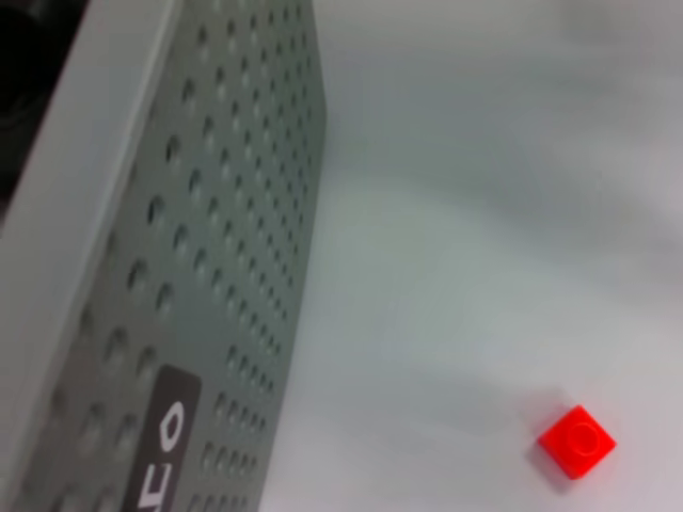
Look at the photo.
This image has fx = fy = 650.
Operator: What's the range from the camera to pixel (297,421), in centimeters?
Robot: Roughly 20.8 centimeters.
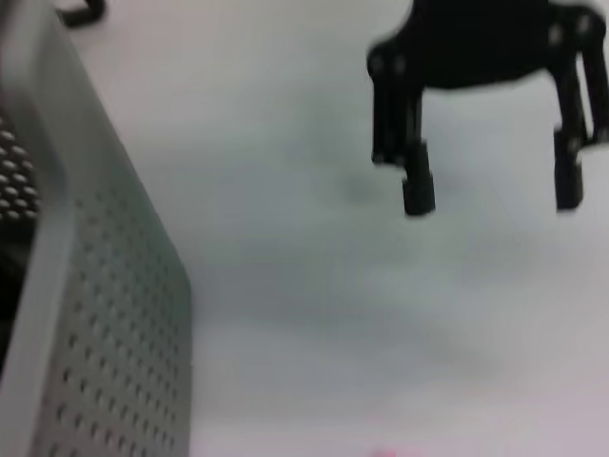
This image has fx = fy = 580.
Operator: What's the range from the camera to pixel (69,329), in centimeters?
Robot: Roughly 16.2 centimeters.
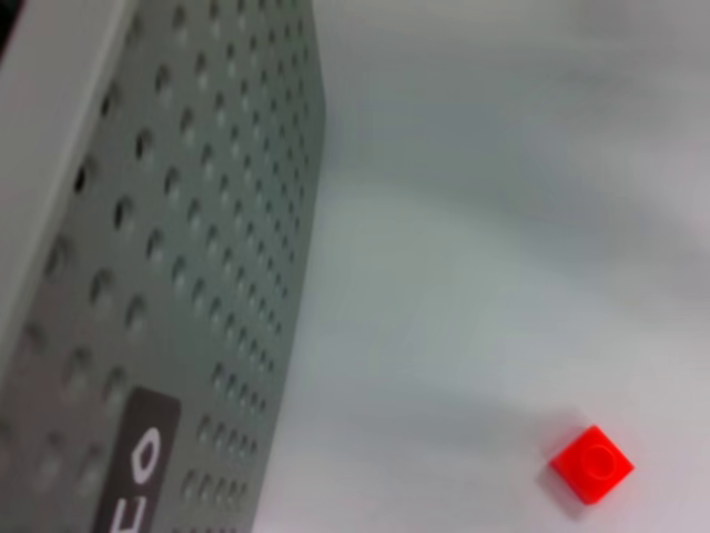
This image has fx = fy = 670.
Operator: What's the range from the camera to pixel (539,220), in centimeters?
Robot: Roughly 21.8 centimeters.
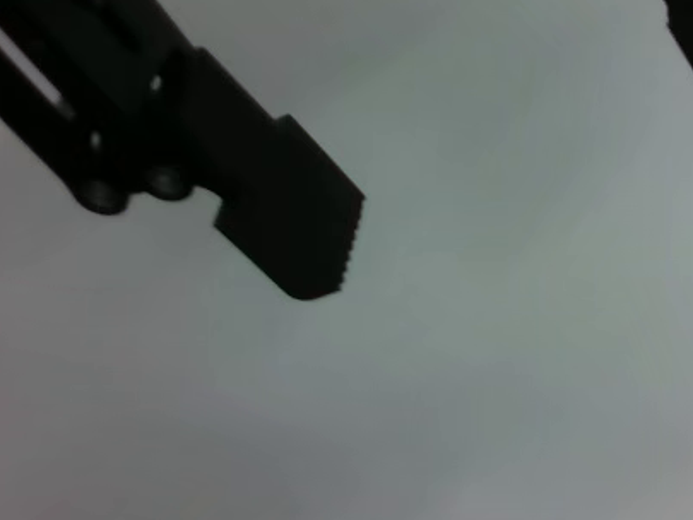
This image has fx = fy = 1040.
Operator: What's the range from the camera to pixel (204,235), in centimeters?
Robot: Roughly 20.4 centimeters.
